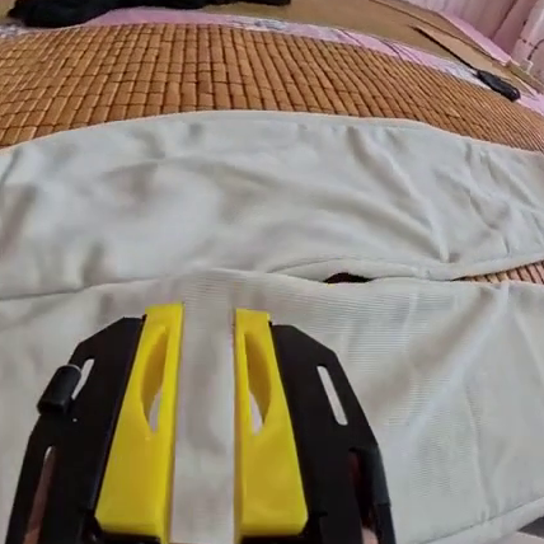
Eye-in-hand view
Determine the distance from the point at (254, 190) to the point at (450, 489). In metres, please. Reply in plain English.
Roughly 0.387 metres in a straight line.

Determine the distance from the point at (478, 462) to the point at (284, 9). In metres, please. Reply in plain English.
Roughly 1.298 metres in a straight line.

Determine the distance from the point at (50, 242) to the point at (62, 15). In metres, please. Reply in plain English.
Roughly 0.833 metres in a straight line.

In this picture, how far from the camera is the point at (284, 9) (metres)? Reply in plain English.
Roughly 1.033 metres.

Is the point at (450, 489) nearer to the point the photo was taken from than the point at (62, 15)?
yes

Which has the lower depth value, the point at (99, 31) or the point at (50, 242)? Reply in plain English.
Closer: the point at (50, 242)

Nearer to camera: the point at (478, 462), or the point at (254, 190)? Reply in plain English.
the point at (478, 462)

